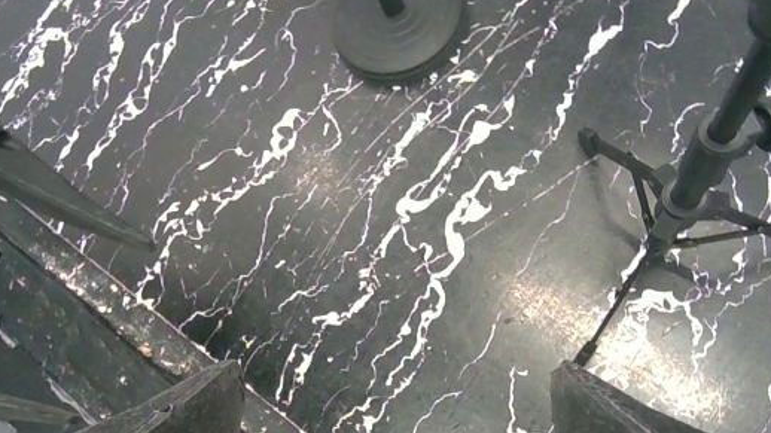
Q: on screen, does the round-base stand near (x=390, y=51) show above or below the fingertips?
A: above
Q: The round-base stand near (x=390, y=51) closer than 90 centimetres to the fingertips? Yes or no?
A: yes
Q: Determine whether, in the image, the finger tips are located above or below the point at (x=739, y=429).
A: above
